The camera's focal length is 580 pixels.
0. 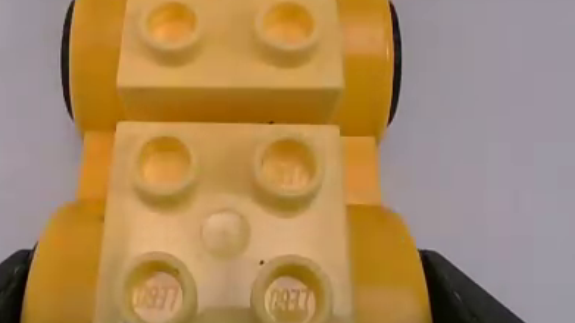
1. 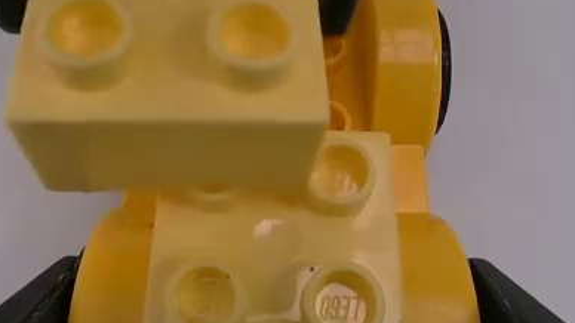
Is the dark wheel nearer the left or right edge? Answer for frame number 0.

right

